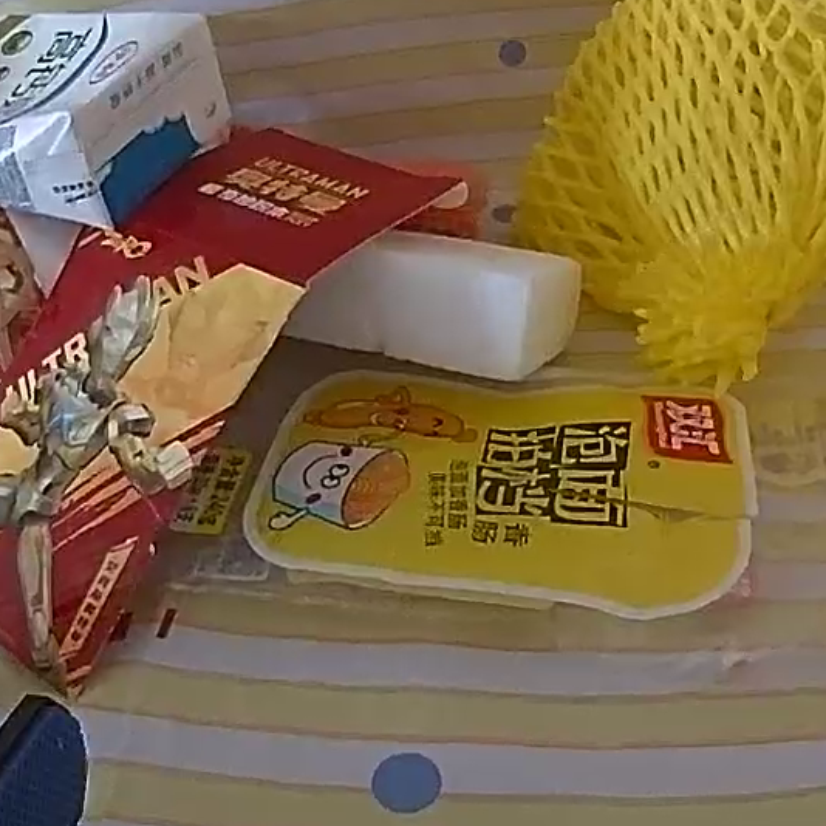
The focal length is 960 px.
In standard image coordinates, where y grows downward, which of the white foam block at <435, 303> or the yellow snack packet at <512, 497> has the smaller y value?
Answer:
The white foam block
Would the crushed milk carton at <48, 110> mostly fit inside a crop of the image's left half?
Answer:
Yes
